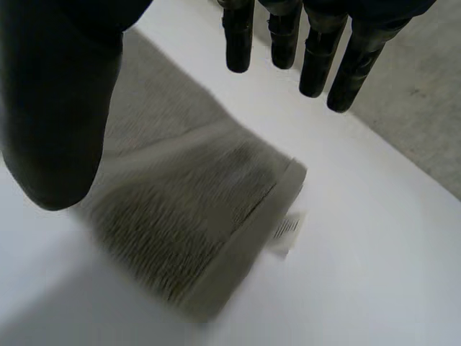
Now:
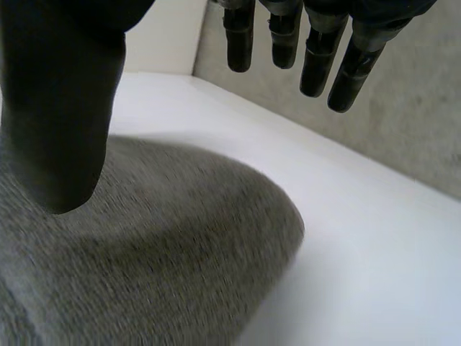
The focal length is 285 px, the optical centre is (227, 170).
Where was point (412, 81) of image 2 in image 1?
out of view
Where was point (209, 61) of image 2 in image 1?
out of view
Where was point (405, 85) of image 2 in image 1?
out of view
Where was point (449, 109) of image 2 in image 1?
out of view
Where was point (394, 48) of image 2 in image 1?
out of view
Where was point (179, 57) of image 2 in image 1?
out of view
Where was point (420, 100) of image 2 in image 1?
out of view
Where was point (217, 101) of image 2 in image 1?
out of view
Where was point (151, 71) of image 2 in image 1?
out of view
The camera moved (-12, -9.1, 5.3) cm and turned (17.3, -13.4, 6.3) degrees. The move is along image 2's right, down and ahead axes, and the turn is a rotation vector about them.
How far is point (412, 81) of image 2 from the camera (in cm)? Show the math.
Match in image 1: out of view, so can't triangulate
Depth by eye ~ 57.9 cm
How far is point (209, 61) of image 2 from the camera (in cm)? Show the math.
Match in image 1: out of view, so can't triangulate
Depth by eye ~ 93.6 cm
